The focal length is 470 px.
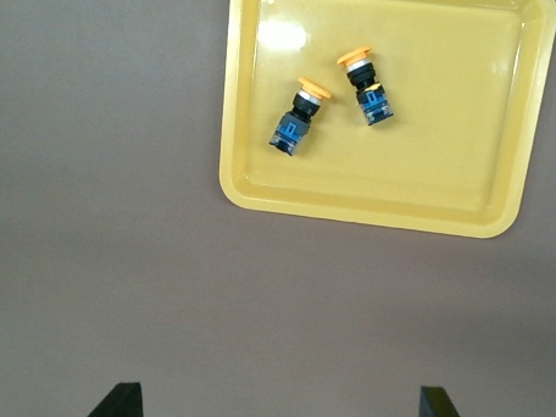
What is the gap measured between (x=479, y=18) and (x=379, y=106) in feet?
0.468

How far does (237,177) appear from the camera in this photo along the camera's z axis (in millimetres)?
555

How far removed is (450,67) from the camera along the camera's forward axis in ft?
1.657

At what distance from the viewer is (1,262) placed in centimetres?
65.0

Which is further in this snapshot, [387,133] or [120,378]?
[120,378]

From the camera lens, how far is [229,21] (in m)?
0.513

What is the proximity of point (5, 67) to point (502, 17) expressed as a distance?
1.887 feet

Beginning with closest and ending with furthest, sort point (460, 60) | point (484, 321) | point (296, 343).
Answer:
point (460, 60) → point (484, 321) → point (296, 343)

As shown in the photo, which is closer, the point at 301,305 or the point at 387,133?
the point at 387,133

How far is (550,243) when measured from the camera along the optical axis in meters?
0.518

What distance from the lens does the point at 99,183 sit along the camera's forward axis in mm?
604

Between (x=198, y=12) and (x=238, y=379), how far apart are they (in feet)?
1.490

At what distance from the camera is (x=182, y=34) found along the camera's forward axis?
1.809 ft

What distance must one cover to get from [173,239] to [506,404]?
1.531 feet

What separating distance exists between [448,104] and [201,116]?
0.282 meters

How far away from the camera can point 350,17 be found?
1.687 ft

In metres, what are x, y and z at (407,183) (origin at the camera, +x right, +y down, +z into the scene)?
(0.150, -0.029, 0.536)

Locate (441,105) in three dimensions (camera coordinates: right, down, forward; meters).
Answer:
(0.182, -0.114, 0.514)

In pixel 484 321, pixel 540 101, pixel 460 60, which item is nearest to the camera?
pixel 540 101

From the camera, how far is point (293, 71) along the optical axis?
536 mm

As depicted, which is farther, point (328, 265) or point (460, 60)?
point (328, 265)

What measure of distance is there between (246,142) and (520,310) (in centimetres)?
38.1

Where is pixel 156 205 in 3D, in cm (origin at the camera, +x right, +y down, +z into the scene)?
(-14.8, -0.3, 59.6)
